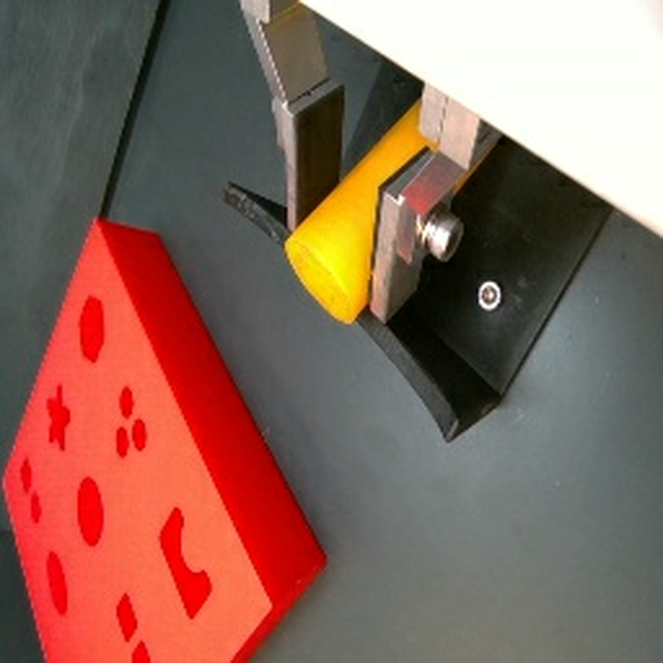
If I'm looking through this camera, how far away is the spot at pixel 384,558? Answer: 21.3 centimetres
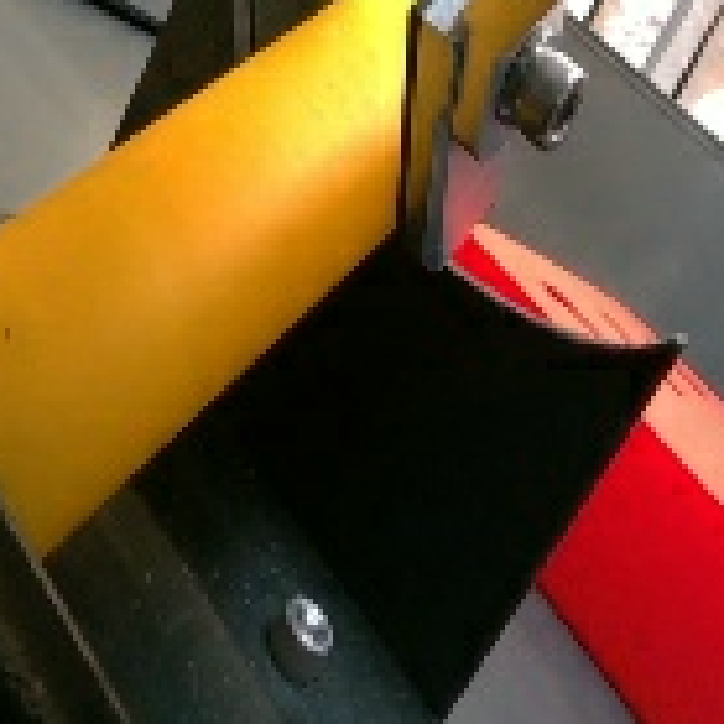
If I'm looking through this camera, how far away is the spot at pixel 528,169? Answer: 58.1 centimetres
